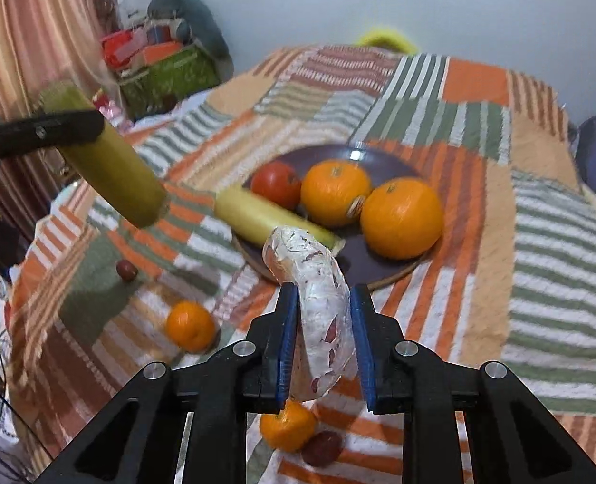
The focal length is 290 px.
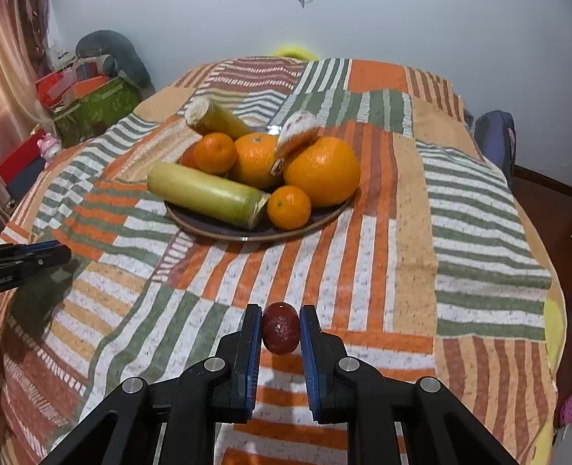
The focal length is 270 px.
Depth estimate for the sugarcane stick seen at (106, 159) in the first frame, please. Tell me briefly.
Roughly 13.6 centimeters from the viewpoint.
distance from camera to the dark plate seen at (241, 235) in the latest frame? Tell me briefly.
Estimated at 20.6 centimeters.
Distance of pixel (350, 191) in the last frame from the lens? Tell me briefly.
About 21.7 centimeters from the camera.
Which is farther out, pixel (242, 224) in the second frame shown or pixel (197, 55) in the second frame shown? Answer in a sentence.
Pixel (197, 55) in the second frame shown is more distant.
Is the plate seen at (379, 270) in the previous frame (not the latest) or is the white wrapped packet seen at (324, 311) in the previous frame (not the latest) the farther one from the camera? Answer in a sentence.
The plate sits farther back.
